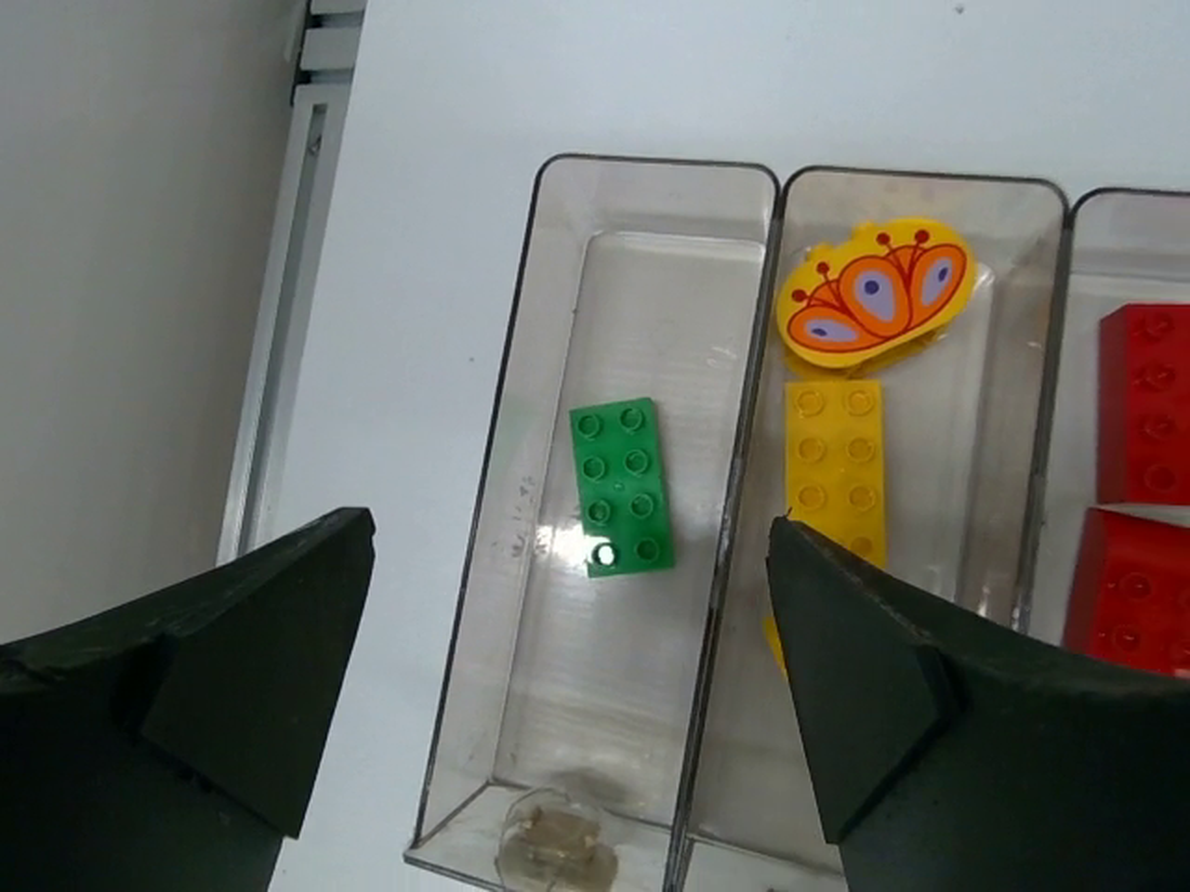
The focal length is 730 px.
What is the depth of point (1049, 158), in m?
0.261
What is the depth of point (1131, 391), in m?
0.227
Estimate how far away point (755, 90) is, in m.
0.290
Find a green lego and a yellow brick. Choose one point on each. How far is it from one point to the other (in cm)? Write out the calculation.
Green lego: at (618, 445), depth ≈ 27.1 cm
Yellow brick: at (832, 417), depth ≈ 24.4 cm
Offset in the image plane ≈ 7.1 cm
Depth offset = 27.1 - 24.4 = 2.7 cm
Distance = sqrt(offset in the image plane^2 + depth offset^2) = sqrt(7.1^2 + 2.7^2) = 7.6 cm
